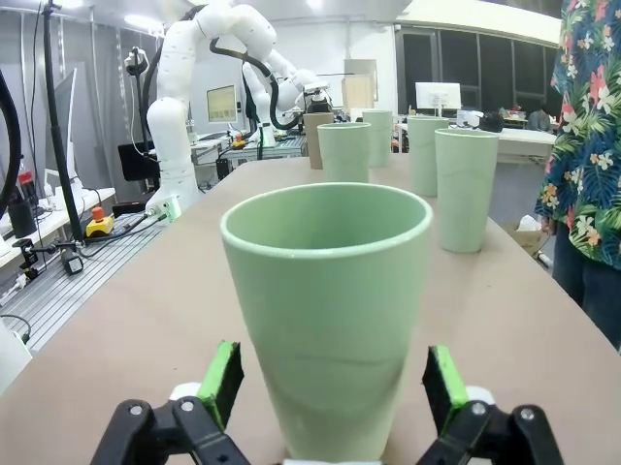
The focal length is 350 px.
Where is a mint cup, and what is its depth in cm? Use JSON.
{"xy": [328, 261], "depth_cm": 10.8}
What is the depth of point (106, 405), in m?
0.24
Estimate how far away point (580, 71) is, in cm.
47.9
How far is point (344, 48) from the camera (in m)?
4.90
